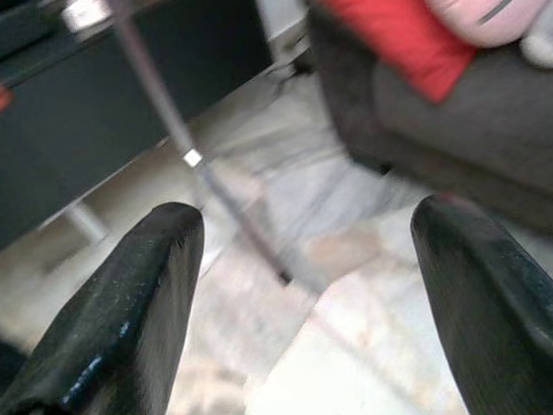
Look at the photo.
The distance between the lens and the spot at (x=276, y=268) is 93 centimeters.
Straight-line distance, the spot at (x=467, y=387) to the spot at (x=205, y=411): 82 centimeters.
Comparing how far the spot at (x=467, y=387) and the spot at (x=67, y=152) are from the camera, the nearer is the spot at (x=467, y=387).
